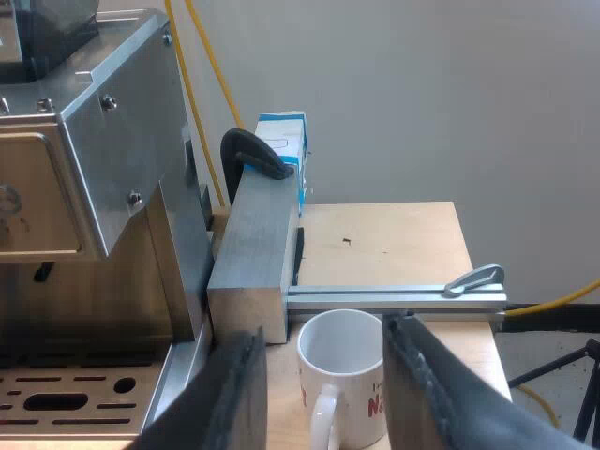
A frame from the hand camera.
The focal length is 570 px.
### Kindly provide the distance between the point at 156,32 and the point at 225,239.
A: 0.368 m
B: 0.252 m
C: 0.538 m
B

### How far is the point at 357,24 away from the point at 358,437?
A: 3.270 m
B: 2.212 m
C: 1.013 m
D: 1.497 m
C

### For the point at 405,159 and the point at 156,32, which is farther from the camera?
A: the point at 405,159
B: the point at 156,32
A

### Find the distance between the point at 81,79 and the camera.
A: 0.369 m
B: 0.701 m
A

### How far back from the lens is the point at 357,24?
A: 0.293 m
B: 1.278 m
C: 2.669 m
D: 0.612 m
B

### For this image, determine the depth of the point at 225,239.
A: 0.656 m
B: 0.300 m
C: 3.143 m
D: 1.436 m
A

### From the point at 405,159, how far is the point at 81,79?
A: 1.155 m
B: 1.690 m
A

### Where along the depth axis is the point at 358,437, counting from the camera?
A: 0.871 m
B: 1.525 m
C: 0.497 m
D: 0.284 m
C

